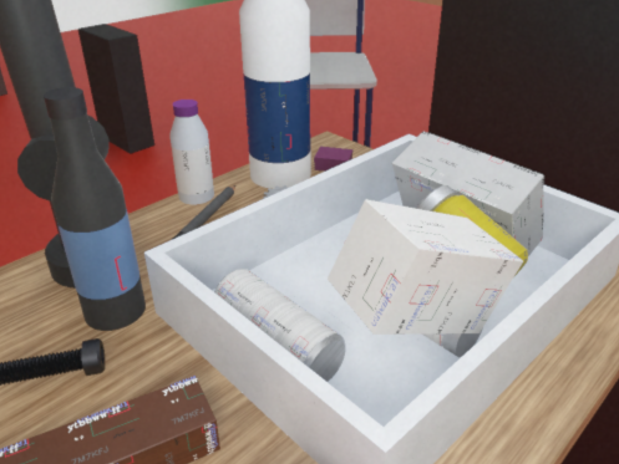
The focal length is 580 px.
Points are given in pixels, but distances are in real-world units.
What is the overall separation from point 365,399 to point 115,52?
7.814 ft

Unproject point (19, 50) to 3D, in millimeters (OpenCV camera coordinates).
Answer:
(-250, -157, 499)

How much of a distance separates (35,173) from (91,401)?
219 mm

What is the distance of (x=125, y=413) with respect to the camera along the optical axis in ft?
1.460

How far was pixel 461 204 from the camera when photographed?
529mm

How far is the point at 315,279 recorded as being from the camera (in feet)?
2.071

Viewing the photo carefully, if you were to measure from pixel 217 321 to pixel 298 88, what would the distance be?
0.365 m

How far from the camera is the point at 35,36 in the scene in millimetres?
497

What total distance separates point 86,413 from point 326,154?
493 mm

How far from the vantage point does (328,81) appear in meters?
2.254

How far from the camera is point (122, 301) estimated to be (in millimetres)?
560

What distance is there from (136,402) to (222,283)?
0.449 ft

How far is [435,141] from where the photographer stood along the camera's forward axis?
2.151 feet

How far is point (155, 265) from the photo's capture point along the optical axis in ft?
1.784

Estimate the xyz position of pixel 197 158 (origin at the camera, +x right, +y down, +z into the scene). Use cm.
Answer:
(-14.3, -9.4, 73.8)

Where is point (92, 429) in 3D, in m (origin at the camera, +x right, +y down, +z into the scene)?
(-0.159, 0.145, 0.433)

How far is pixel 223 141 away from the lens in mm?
2881

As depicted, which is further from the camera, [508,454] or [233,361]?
[233,361]

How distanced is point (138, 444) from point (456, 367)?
0.775 feet
